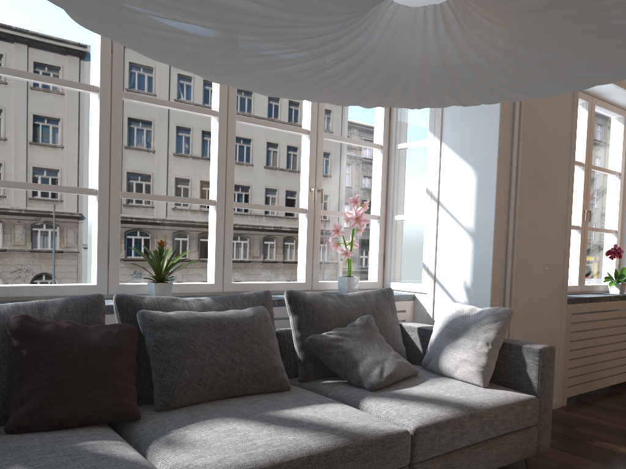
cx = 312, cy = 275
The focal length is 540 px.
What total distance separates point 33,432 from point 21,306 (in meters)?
0.53

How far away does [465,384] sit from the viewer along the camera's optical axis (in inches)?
110

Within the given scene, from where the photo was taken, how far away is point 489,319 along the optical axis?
289cm

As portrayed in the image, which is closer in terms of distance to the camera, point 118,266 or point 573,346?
point 118,266

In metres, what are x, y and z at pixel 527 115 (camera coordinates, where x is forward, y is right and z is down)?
(3.55, 1.41, -1.05)

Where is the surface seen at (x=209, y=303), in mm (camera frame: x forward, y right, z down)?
(2627, -501, 140)

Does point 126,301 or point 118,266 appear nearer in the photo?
point 126,301

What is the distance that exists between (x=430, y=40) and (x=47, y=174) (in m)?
56.9

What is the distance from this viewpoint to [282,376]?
2522 mm

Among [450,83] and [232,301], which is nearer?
[450,83]

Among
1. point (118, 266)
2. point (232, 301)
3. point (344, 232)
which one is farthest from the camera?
point (344, 232)

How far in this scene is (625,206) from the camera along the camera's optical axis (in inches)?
197

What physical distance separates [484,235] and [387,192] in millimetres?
928

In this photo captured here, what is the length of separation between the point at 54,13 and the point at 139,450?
91.5 ft

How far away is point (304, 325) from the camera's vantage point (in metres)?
2.89

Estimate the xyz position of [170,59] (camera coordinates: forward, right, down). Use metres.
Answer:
(1.07, -0.28, -0.43)

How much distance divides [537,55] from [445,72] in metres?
0.18

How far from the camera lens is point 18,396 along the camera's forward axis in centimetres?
190

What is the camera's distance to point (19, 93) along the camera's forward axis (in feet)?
163

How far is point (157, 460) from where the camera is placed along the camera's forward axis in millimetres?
1798

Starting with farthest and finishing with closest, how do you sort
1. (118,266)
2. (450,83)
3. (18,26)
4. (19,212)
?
1. (19,212)
2. (18,26)
3. (118,266)
4. (450,83)

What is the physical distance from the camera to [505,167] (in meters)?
3.43

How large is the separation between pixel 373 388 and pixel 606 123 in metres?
55.5
